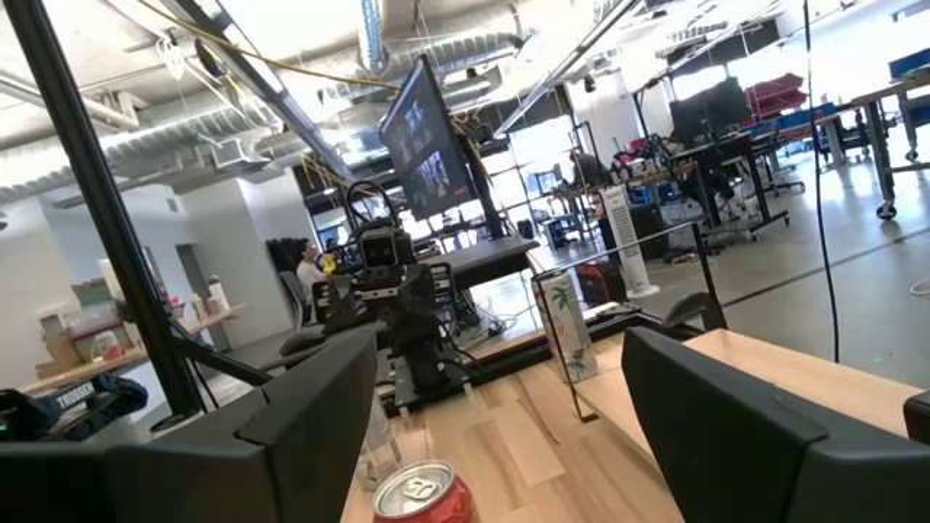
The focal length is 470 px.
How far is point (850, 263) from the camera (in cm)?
304.3
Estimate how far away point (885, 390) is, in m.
0.366
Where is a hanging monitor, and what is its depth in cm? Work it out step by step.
Pixel: (429, 146)
Endpoints: (401, 90), (446, 210)
Size in the image = √((446 − 401)² + (210 − 90)²) = 128 px
Real size ≈ 35.5 cm
Distance from the camera = focal length × real size / size in the image = 470 × 35.5 / 128 = 130.4 cm
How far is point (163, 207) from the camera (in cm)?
482.0
